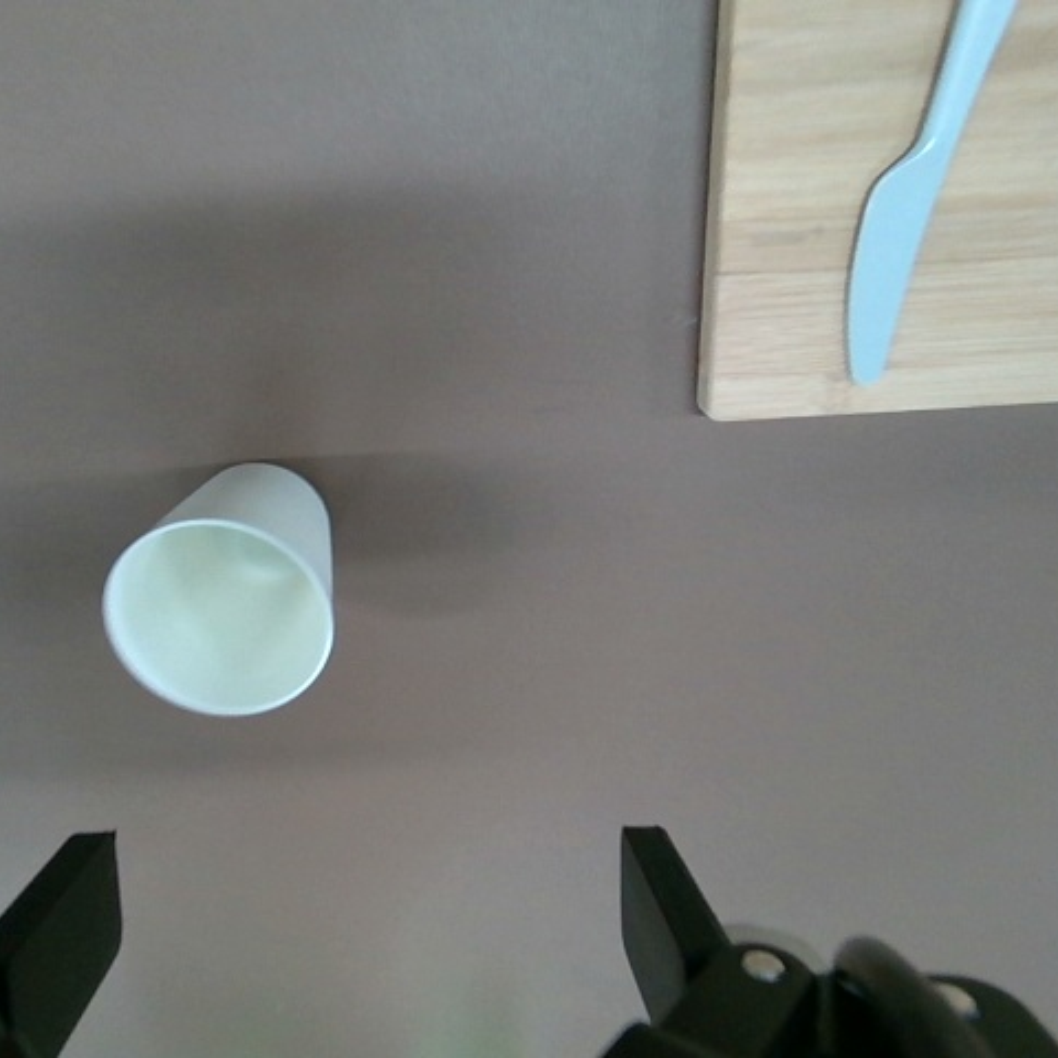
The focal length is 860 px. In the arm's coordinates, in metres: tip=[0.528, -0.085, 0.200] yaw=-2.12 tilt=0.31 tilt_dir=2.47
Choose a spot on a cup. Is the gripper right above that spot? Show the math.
Cup: at (217, 605)
Spot straight below the gripper: (411, 477)
Offset right in the picture ≈ -0.075 m
Offset up in the picture ≈ -0.041 m
Picture right, in the arm's axes = (cos(yaw), sin(yaw)) = (cos(-2.12), sin(-2.12)) = (-0.522, -0.853)
Picture up, in the arm's axes = (-sin(yaw), cos(yaw)) = (0.853, -0.522)
Move = offset right × picture right + offset up × picture up = -0.075 × (-0.522, -0.853) + (-0.041) × (0.853, -0.522) = (0.004, 0.085) m
Target = tip + move = (0.528, -0.085) + (0.004, 0.085) = (0.532, 0.000) m
Length of the move = √(0.004² + 0.085²) = 0.085 m
Lined up (within 0.02 m)? 0.085 ≥ 0.02, so no
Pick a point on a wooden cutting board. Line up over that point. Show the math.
Wooden cutting board: at (1017, 303)
Spot straight below the gripper: (411, 477)
Offset right in the picture ≈ 0.220 m
Offset up in the picture ≈ 0.071 m
Picture right, in the arm's axes = (cos(yaw), sin(yaw)) = (cos(-2.12), sin(-2.12)) = (-0.522, -0.853)
Picture up, in the arm's axes = (-sin(yaw), cos(yaw)) = (0.853, -0.522)
Move = offset right × picture right + offset up × picture up = 0.220 × (-0.522, -0.853) + 0.071 × (0.853, -0.522) = (-0.054, -0.225) m
Target = tip + move = (0.528, -0.085) + (-0.054, -0.225) = (0.474, -0.310) m
Length of the move = √((-0.054)² + (-0.225)²) = 0.231 m
Lined up before moving (within 0.02 m)? 0.231 ≥ 0.02, so no
